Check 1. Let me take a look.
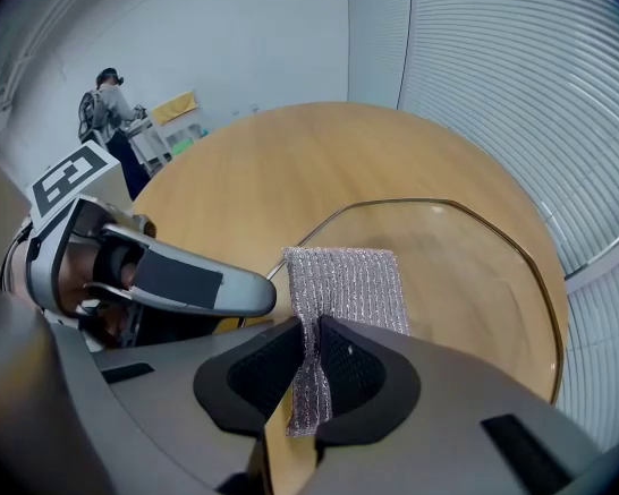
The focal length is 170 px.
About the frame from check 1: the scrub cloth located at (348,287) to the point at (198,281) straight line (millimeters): 95
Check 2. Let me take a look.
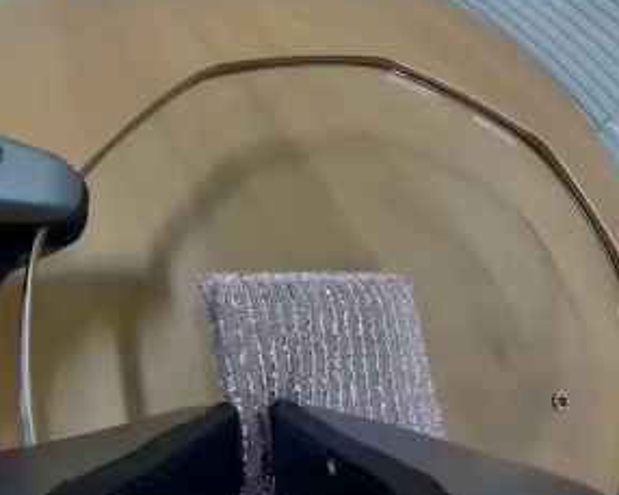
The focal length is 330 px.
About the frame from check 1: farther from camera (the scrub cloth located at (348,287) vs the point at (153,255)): scrub cloth located at (348,287)
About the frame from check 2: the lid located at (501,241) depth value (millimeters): 235
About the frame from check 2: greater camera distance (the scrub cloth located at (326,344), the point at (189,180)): point at (189,180)
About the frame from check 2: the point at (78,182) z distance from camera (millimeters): 104
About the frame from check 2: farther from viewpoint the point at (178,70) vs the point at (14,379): point at (178,70)
